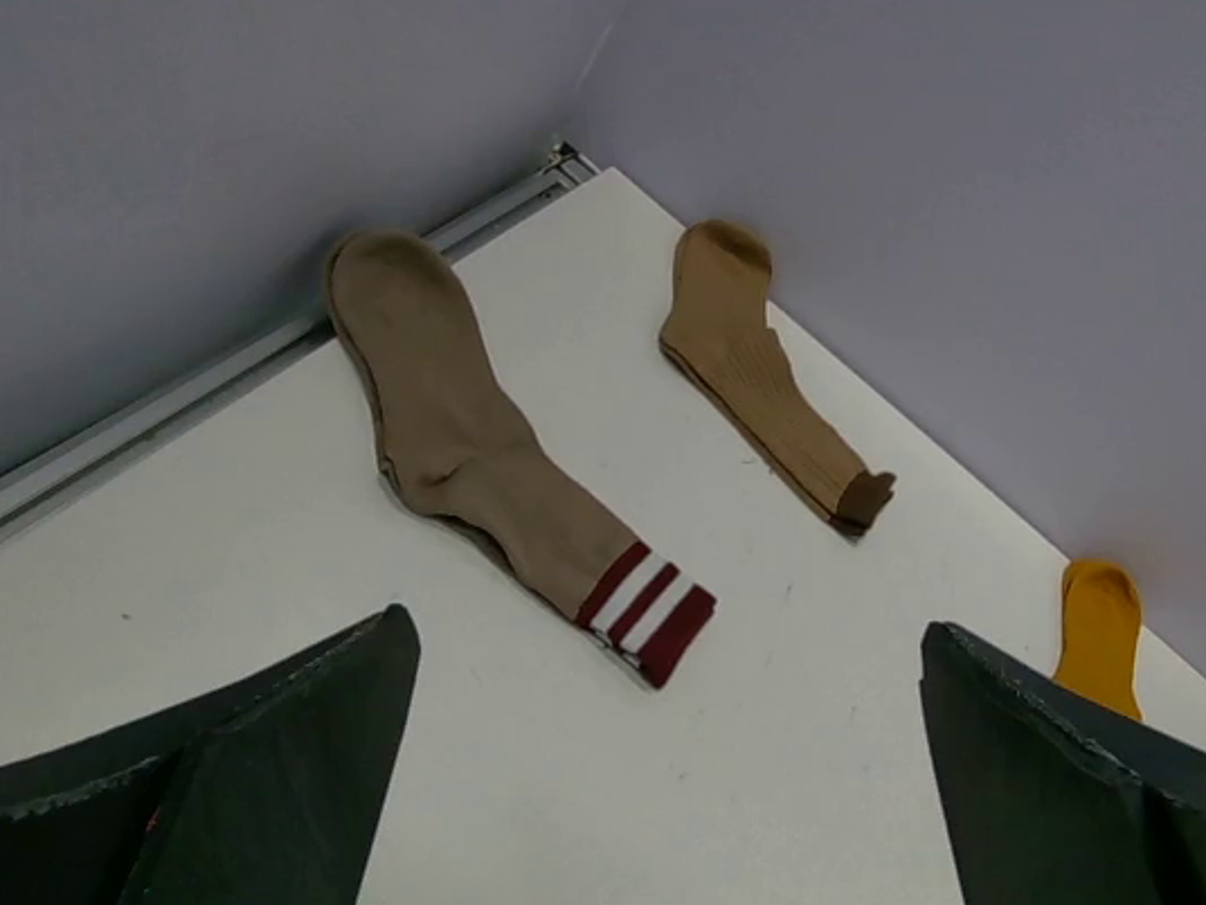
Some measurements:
- Which direction, left or right, in the image should the yellow sock located at x=1101, y=599 be carried to place it onto the striped cuff located at x=646, y=611?
A: left
B: right
- A: left
- Cropping away the lower part of the picture bit by bit, which of the striped cuff located at x=646, y=611 or the light brown sock located at x=716, y=336 is the last to remain?
A: the striped cuff
B: the light brown sock
- B: the light brown sock
- A shout from the camera bounces off each object. Which of the striped cuff located at x=646, y=611 or the yellow sock located at x=1101, y=599 sends its echo back quicker?
A: the yellow sock
B: the striped cuff
- B: the striped cuff
- Which piece, right or left, would the yellow sock located at x=1101, y=599 land in if the picture were sliced top to bottom at a point between the yellow sock located at x=1101, y=599 and the striped cuff located at x=646, y=611?
A: right
B: left
- A: right
- Which fits the blank to make this true, farther from or closer to: 'the striped cuff located at x=646, y=611 is ___ the camera than the yellow sock located at x=1101, y=599'?
A: farther from
B: closer to
- B: closer to
